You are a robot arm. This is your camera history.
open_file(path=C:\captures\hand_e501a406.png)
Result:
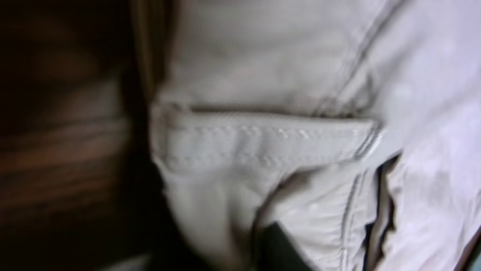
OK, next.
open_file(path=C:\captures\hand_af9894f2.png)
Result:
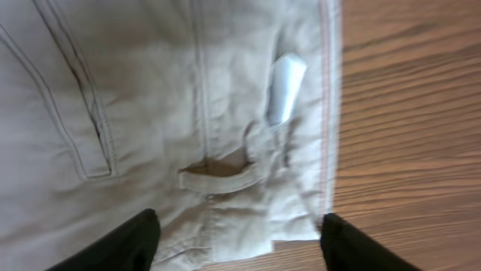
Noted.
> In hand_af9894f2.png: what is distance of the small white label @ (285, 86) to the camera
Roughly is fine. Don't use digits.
one hundred eighty-one millimetres
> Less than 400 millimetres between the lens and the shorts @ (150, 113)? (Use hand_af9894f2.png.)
yep
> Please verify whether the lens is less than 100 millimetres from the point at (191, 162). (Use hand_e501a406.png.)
yep
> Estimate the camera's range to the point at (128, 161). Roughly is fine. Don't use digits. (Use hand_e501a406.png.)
seventy-six millimetres
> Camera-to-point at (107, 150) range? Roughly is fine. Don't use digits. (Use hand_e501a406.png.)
seventy-one millimetres
